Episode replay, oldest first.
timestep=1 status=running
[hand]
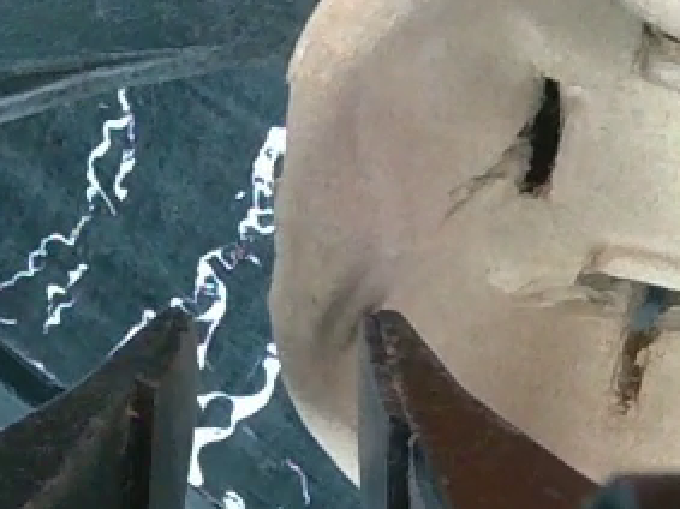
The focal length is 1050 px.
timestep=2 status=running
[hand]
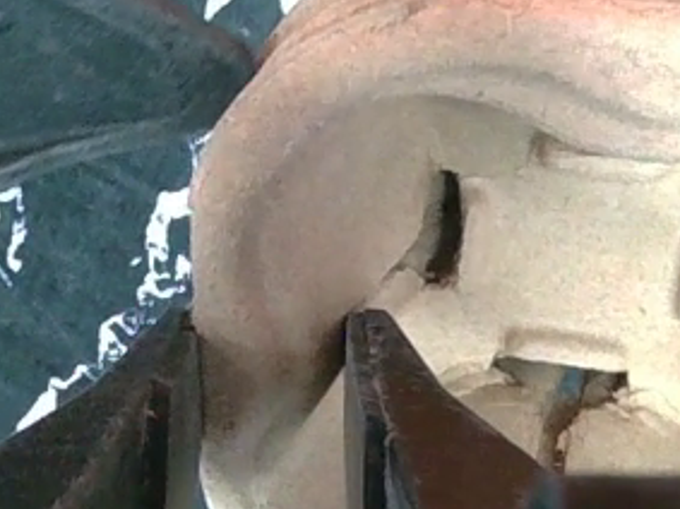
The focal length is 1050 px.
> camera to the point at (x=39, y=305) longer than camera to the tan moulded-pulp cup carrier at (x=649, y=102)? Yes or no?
yes
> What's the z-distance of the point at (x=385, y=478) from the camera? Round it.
Around 0.09 meters.
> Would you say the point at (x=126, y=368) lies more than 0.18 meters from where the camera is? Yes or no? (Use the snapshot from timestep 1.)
no
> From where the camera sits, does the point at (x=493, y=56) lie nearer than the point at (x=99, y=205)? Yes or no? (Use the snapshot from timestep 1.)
yes
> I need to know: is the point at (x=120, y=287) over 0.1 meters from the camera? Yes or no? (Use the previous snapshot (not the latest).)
yes
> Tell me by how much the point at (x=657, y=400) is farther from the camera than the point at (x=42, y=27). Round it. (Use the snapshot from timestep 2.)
0.05 meters more distance.
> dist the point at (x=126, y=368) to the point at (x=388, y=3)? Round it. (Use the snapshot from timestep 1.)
The distance is about 0.05 meters.
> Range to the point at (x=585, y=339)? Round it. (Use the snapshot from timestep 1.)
0.17 meters.
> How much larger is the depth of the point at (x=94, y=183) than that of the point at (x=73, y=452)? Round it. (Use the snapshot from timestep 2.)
The point at (x=94, y=183) sits 0.14 meters further back.
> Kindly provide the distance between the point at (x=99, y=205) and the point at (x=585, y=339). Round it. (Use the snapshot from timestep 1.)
~0.13 meters
